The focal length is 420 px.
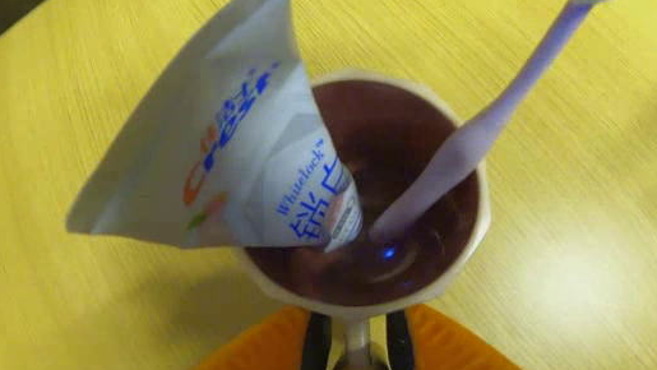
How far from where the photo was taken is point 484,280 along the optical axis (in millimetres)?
185

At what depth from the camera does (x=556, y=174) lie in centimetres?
19.2

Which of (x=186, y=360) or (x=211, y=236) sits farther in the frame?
(x=186, y=360)

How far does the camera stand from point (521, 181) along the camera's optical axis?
0.19 metres

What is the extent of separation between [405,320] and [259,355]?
1.82 inches

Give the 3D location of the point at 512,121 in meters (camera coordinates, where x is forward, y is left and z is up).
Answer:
(0.203, -0.100, 0.036)

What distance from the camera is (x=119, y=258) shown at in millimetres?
216

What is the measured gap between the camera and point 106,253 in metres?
0.22

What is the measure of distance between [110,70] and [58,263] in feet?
0.51

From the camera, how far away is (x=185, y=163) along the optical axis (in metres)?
0.06

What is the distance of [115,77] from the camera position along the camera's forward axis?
0.828 feet

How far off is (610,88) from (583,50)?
0.03m

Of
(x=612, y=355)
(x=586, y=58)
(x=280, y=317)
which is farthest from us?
(x=586, y=58)

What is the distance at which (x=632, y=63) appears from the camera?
0.20 meters

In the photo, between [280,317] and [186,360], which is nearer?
[280,317]

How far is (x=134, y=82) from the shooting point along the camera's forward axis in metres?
0.25

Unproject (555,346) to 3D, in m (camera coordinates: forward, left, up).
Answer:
(0.169, -0.109, -0.098)

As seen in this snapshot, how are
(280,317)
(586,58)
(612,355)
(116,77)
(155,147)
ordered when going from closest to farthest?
(155,147) → (280,317) → (612,355) → (586,58) → (116,77)

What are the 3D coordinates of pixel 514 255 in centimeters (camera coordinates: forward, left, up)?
(18.5, -9.0, -4.3)

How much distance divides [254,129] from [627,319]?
217 millimetres

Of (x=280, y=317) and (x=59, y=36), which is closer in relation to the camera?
(x=280, y=317)

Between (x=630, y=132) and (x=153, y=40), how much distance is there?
32.2 cm

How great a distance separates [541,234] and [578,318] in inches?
2.22
